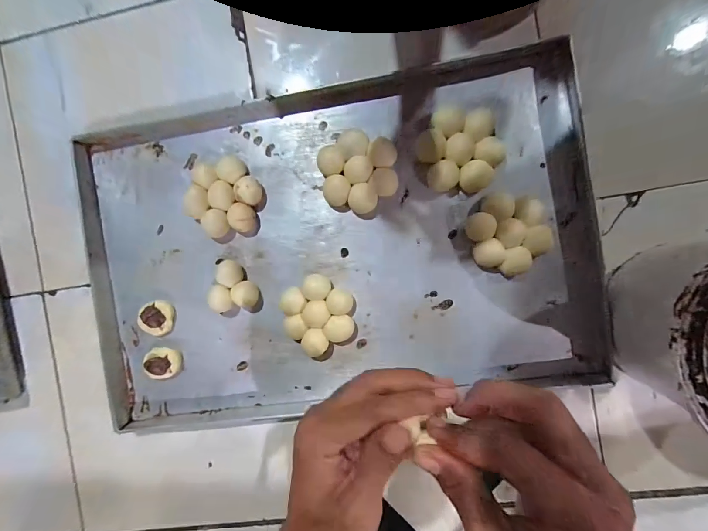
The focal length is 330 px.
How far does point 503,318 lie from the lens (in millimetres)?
446

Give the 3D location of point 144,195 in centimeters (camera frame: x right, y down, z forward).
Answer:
(-32.7, -10.8, 50.8)

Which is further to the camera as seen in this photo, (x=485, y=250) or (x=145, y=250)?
(x=145, y=250)

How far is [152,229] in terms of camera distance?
1.646ft

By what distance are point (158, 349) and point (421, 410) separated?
1.493 feet

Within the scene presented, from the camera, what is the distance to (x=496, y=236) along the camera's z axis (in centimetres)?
43.5

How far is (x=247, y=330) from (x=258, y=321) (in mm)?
22

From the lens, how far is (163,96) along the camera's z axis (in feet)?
2.101

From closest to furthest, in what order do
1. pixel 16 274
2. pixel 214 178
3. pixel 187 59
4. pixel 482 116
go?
pixel 482 116 → pixel 214 178 → pixel 16 274 → pixel 187 59

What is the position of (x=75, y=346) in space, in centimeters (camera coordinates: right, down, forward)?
(-46.1, 13.5, 54.0)

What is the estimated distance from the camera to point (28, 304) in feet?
1.798

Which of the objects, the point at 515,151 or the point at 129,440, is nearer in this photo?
the point at 515,151

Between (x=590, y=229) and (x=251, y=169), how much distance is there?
1.531 feet

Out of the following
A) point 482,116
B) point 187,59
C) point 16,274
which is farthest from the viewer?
point 187,59

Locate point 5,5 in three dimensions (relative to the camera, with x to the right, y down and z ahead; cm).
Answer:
(-57.5, -43.0, 53.8)

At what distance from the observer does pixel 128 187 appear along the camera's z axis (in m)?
0.506

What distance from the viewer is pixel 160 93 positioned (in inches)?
25.02

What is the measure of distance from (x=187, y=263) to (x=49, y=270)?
0.806ft

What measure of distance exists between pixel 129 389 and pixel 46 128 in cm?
43.0

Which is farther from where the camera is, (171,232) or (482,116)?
(171,232)

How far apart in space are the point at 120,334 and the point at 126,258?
0.383 ft

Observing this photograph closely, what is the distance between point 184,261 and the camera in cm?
49.8

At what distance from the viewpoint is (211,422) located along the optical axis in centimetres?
50.0
